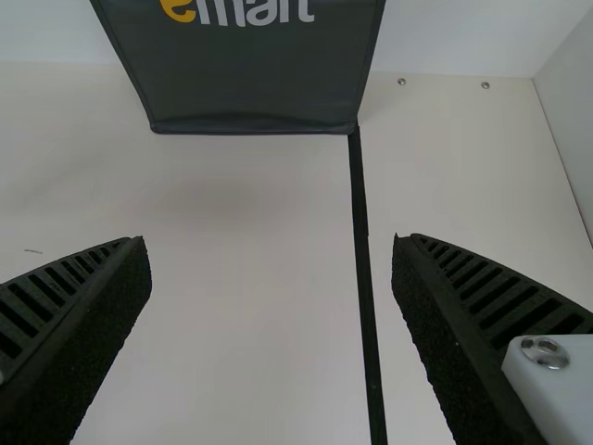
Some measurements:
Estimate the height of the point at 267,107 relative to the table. 2.3 inches
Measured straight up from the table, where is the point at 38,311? 13.8 inches
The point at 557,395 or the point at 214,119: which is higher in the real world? The point at 557,395
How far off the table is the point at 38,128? 0.0 inches
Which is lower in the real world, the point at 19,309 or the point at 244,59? The point at 244,59
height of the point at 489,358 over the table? 14.2 inches
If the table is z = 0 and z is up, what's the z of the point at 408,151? 0.0 inches
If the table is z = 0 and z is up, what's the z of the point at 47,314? 13.8 inches
